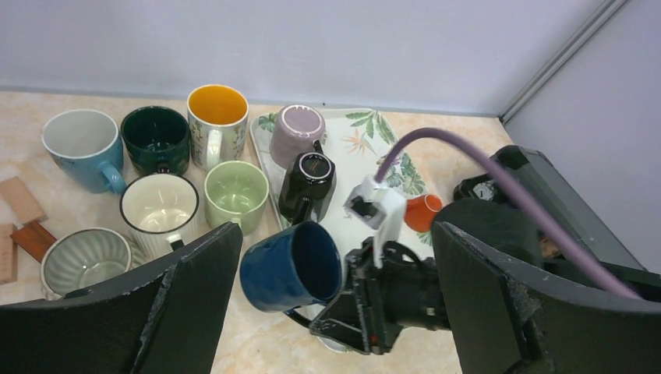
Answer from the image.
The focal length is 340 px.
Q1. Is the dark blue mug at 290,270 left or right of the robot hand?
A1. left

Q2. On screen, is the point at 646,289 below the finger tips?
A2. yes

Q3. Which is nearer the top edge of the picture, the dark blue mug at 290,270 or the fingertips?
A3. the fingertips

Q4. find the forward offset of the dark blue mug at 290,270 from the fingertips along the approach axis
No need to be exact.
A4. about 7cm

